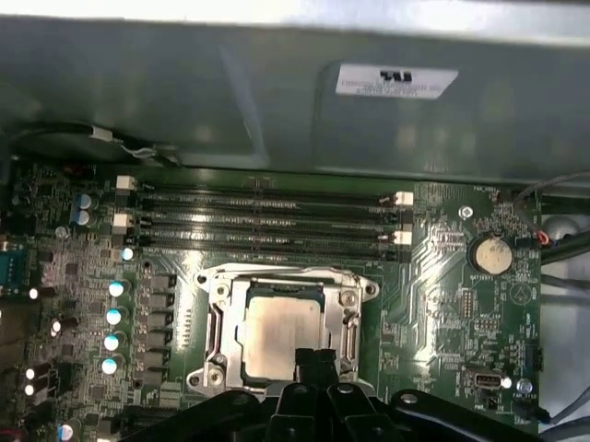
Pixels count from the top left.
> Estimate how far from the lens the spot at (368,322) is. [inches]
7.9
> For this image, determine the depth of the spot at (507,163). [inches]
6.7
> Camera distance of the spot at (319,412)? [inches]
4.2
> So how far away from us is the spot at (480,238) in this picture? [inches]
8.0
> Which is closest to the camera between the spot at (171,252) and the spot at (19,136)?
spot at (19,136)
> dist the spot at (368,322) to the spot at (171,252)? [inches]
4.6
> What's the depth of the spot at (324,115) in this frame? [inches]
5.0
